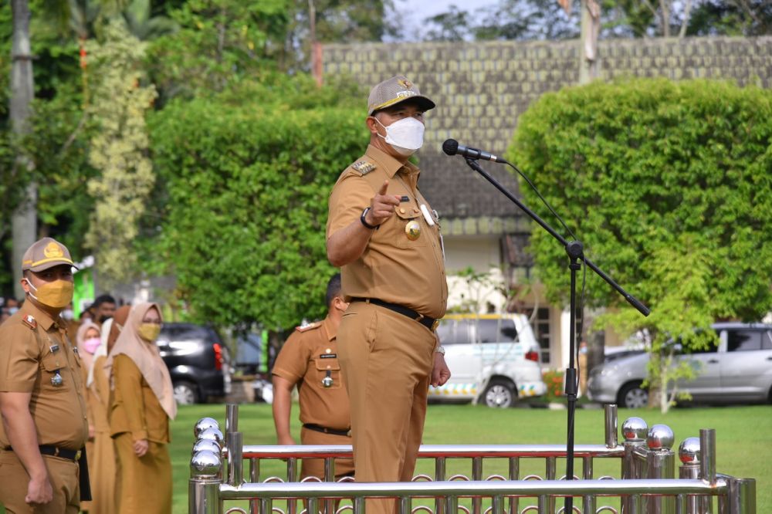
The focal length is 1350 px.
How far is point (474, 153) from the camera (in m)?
5.930
